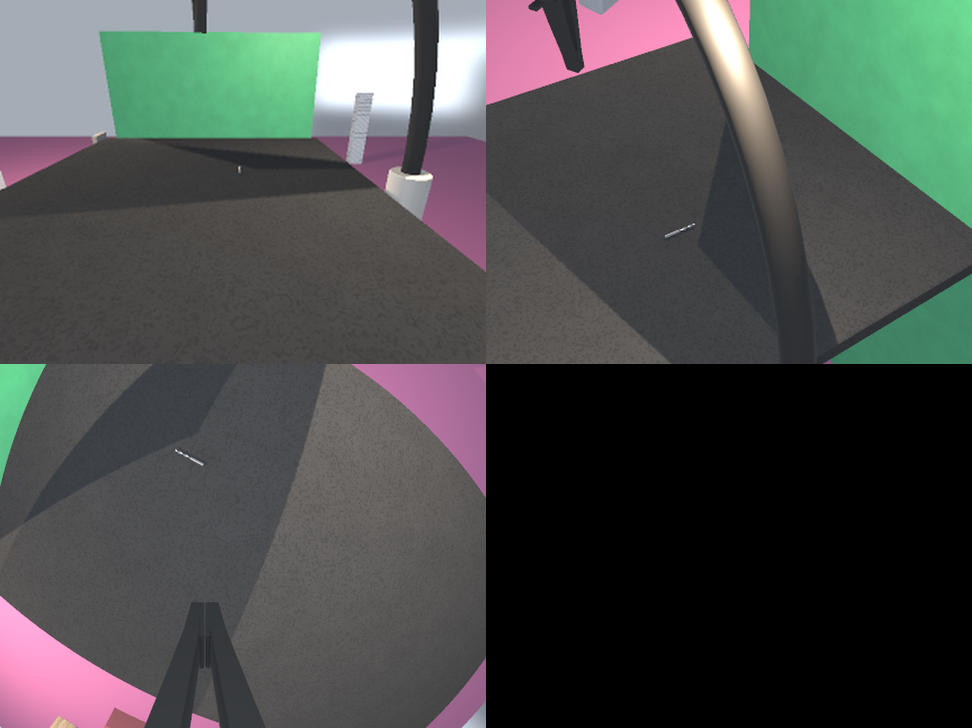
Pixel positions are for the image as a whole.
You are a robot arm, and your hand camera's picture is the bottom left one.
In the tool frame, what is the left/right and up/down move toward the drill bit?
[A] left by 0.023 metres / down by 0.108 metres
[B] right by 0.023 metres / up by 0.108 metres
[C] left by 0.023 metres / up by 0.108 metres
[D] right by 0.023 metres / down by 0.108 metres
[C]
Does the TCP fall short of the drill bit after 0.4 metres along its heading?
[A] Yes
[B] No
[B]
